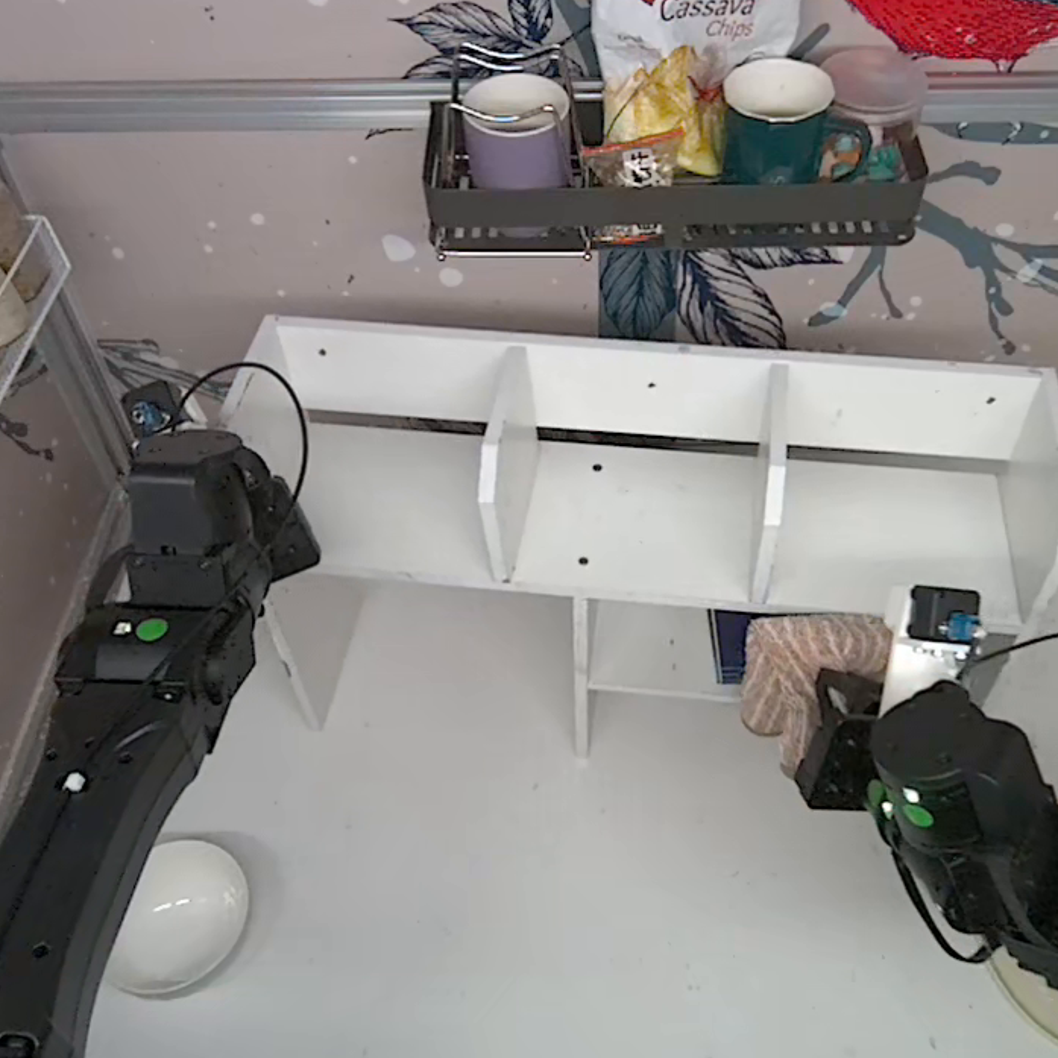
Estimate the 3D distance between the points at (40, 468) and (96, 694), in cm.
69.8
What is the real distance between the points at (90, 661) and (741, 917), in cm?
56.7
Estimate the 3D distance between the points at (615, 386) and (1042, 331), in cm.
61.4
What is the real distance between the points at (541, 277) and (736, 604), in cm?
49.3
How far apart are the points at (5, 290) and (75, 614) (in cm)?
41.9
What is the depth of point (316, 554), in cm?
73.4
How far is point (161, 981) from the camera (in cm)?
84.7
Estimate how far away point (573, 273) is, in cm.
113.5
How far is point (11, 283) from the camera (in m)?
0.859
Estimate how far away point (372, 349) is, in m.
0.816
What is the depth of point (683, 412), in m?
0.850
